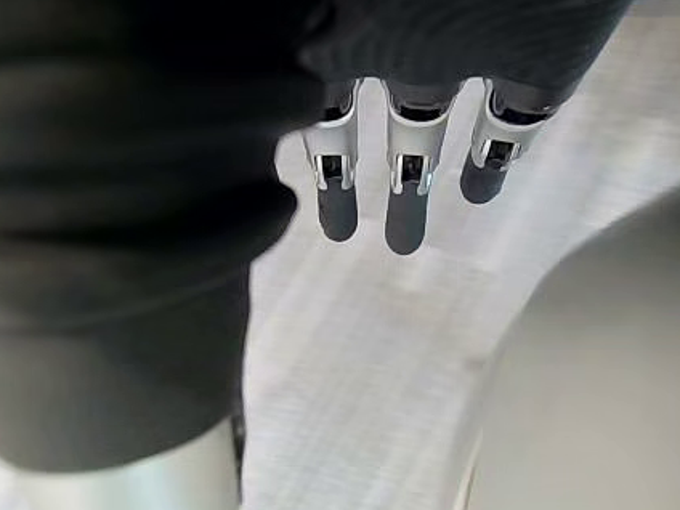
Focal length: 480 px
camera depth of the point at (233, 369) ... 0.064 m
camera depth of the point at (319, 101) ... 0.063 m
camera depth of the point at (578, 305) ... 0.216 m
camera depth of the point at (135, 432) ... 0.054 m
camera depth of the point at (393, 26) ... 0.061 m
camera depth of the point at (275, 419) ... 0.666 m
the point at (398, 334) camera distance ... 0.633 m
range the point at (578, 305) to the point at (233, 369) ... 0.196 m
